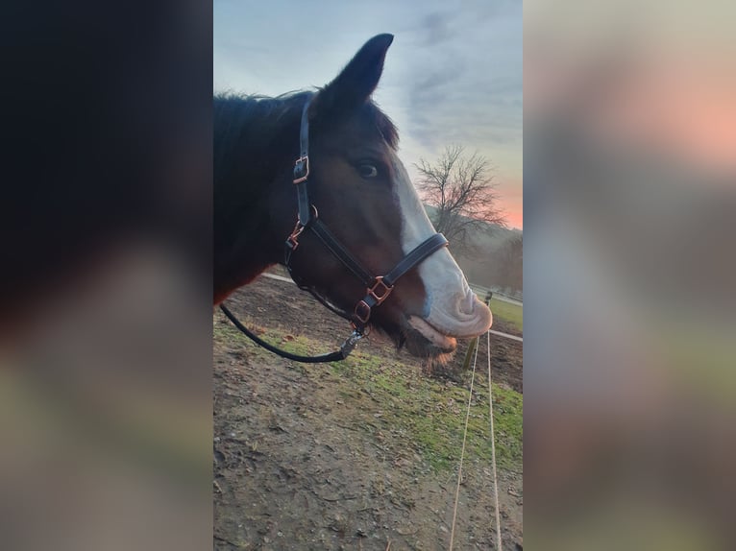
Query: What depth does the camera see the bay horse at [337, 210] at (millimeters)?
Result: 960mm
